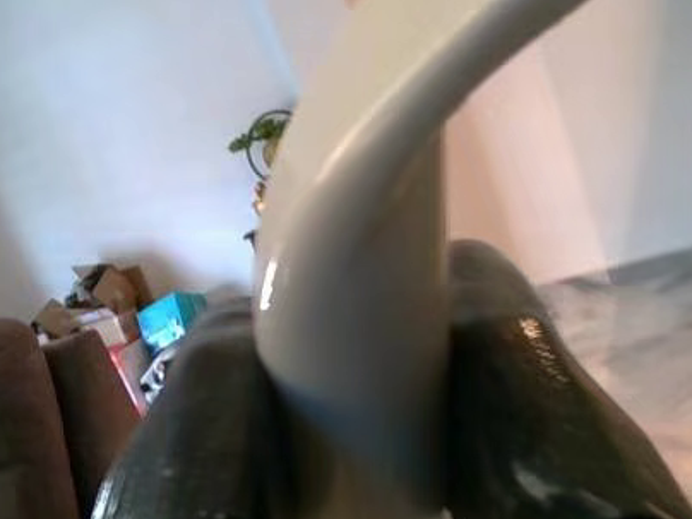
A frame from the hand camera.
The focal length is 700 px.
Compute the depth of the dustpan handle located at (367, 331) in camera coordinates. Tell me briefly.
I'd say 7 cm.
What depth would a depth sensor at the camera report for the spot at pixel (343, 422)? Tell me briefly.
I'd estimate 7 cm.
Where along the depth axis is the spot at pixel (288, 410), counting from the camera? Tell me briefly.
Roughly 7 cm from the viewpoint.
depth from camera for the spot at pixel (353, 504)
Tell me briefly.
Depth: 8 cm.
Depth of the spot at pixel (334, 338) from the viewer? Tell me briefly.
Around 7 cm.
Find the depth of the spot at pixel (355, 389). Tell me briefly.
7 cm, roughly.
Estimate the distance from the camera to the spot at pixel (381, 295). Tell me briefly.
Roughly 6 cm from the viewpoint.
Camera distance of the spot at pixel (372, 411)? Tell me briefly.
7 cm, roughly.
